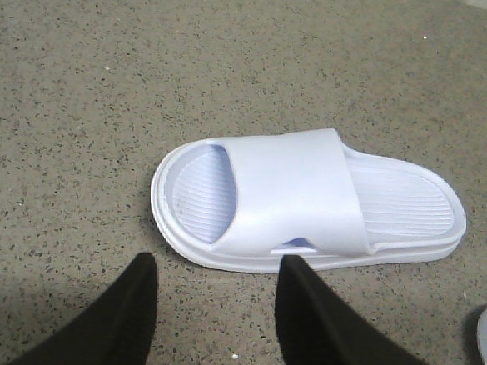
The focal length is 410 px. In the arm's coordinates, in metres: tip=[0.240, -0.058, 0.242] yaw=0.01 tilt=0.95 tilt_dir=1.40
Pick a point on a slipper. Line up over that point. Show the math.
Slipper: at (240, 202)
Where the gripper would land: (148, 353)
Error right in the picture ≈ 0.040 m
Error up in the picture ≈ 0.079 m
Picture right, in the arm's axes = (cos(yaw), sin(yaw)) = (cos(0.01), sin(0.01)) = (1.000, 0.010)
Picture up, in the arm's axes = (-sin(yaw), cos(yaw)) = (-0.010, 1.000)
Move = error right × picture right + error up × picture up = 0.040 × (1.000, 0.010) + 0.079 × (-0.010, 1.000) = (0.039, 0.079) m
New position = tip + move = (0.240, -0.058) + (0.039, 0.079) = (0.279, 0.021) m
Distance to move = √(0.039² + 0.079²) = 0.088 m
Lined up to begin with (within 0.02 m)? 0.088 ≥ 0.02, so no
